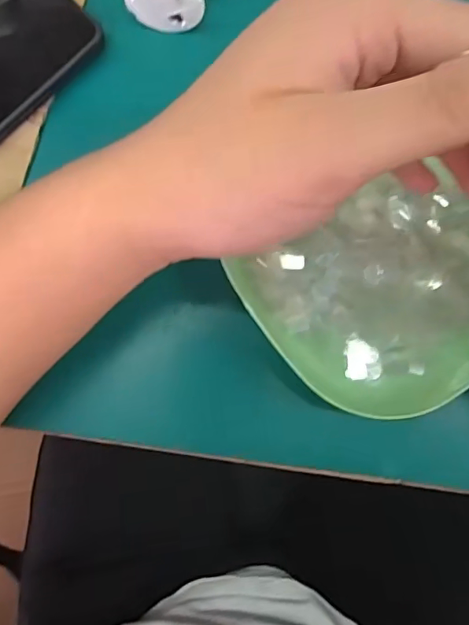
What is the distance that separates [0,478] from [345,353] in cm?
59.1

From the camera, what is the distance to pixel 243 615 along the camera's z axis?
0.396m

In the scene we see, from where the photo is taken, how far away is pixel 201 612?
1.281 ft

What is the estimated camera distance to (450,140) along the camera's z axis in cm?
11.3

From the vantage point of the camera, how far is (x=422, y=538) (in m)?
0.499

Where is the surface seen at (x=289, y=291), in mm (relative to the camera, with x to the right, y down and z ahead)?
(26, -11, 243)

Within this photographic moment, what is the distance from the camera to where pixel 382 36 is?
124mm

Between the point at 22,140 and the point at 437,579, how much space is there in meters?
0.503

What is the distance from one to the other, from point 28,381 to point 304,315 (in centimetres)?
12.5

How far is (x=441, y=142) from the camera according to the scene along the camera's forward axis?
0.114m

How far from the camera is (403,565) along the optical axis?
0.504m

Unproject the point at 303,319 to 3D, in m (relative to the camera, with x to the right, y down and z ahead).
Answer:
(0.032, 0.002, 0.242)

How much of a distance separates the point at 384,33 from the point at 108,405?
27.1 centimetres

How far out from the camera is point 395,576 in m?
0.504

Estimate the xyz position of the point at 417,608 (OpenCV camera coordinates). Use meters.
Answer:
(0.166, 0.267, 0.491)

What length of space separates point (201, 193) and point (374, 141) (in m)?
0.042

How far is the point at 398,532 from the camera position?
0.509m

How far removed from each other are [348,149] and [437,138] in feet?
0.066
